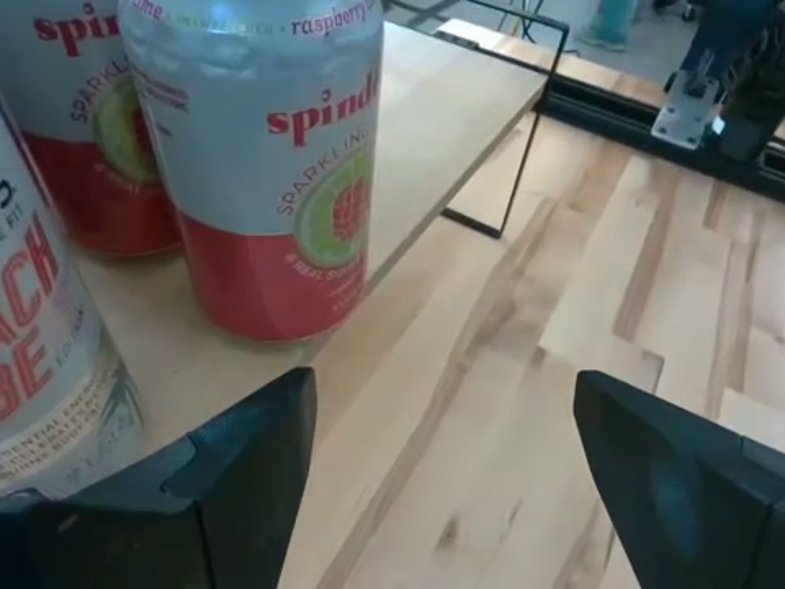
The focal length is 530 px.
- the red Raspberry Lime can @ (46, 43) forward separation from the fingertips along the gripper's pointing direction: 6 centimeters
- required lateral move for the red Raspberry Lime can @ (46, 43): left
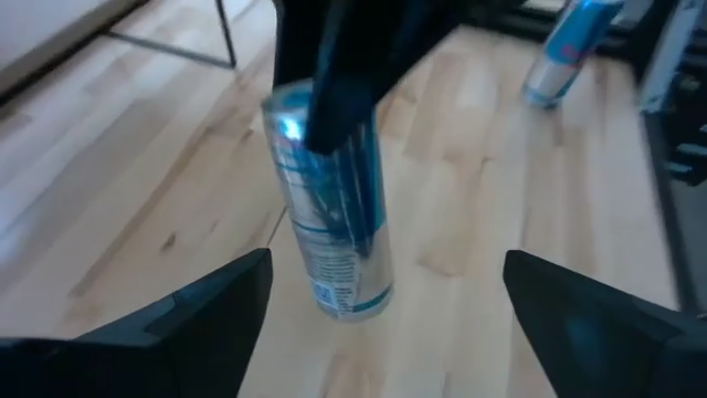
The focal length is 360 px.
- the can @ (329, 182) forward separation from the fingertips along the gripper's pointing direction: 5 centimeters
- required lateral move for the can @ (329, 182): left
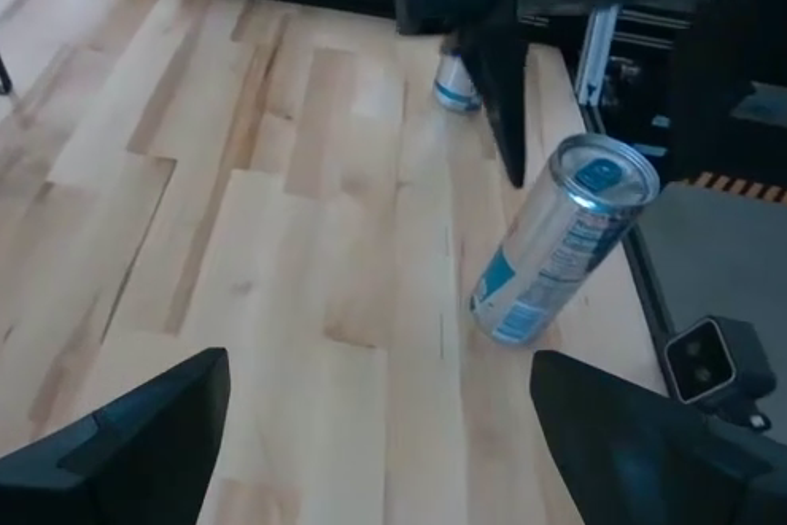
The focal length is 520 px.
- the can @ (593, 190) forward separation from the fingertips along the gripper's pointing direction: 15 centimeters
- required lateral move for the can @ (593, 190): right
